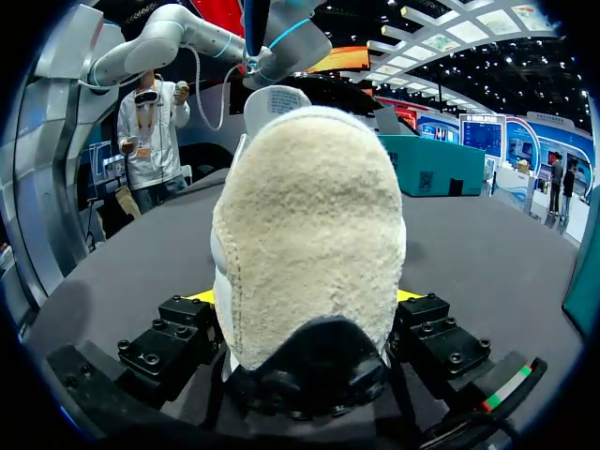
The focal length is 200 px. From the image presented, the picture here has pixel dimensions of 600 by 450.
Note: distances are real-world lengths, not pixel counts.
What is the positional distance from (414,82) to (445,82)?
46.77 inches

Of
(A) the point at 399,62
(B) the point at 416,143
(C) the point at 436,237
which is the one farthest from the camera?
(A) the point at 399,62

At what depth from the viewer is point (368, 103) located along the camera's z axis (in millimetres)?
2343

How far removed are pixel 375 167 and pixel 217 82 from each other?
298.9 centimetres

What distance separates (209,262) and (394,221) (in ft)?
0.638

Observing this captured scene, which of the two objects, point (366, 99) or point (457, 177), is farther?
point (366, 99)

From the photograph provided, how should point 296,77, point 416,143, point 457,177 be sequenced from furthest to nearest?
point 296,77 → point 457,177 → point 416,143

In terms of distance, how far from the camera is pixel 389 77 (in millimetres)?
4719

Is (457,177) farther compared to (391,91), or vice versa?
(391,91)

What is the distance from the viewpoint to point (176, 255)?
0.203 m

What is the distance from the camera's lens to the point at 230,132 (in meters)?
2.306

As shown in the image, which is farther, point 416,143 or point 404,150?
point 404,150

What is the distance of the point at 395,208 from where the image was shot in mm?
63

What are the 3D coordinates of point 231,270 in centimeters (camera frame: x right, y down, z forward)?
(-2.3, 1.7, 5.8)

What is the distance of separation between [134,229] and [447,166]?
2.276 ft

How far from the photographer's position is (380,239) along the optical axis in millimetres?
60

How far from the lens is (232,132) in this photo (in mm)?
2312

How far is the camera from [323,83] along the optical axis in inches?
88.30

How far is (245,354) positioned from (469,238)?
0.309 metres

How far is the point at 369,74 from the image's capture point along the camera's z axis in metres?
4.763

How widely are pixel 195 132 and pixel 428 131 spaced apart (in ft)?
20.429

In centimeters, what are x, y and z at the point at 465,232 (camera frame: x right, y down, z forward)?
(24.9, 2.7, 23.2)

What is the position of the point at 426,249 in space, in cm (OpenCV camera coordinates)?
(14.6, 4.1, 20.4)
